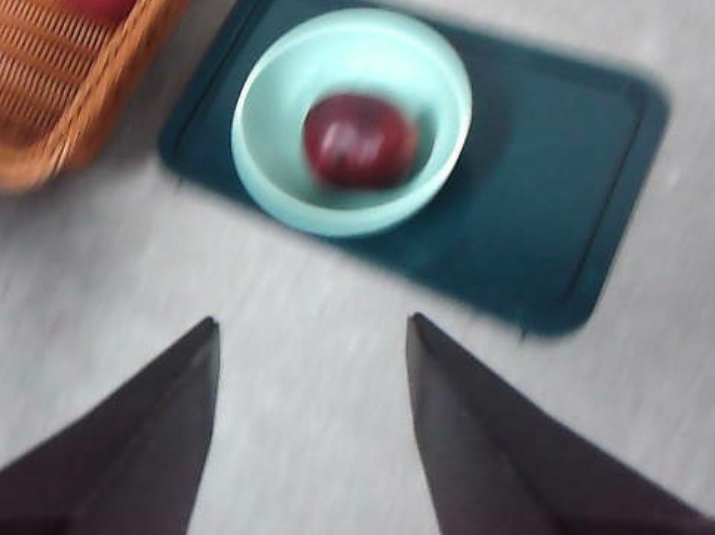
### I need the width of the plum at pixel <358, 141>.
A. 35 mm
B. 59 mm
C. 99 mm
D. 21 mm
B

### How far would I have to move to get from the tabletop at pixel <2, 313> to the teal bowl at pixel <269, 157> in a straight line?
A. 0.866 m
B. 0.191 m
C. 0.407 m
B

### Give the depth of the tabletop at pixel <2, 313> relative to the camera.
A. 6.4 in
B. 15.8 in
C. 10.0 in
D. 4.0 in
B

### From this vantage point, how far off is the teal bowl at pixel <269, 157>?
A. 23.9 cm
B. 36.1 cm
B

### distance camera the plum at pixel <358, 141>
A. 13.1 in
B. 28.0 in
A

